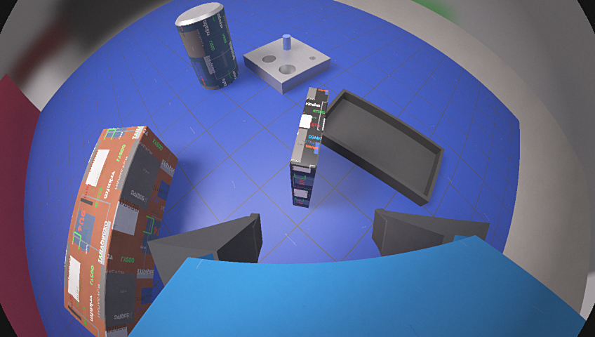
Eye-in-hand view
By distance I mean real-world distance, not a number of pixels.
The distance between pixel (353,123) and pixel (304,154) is 14.4cm.
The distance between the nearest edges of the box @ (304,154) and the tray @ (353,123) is 0.9cm.
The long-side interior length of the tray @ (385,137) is 14.7cm.
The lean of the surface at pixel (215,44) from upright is 0°.
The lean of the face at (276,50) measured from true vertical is 90°.
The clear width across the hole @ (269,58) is 2.1cm.
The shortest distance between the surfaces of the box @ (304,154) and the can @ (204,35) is 15.8cm.
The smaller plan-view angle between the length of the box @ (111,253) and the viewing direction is 4°.
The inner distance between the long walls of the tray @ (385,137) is 7.4cm.
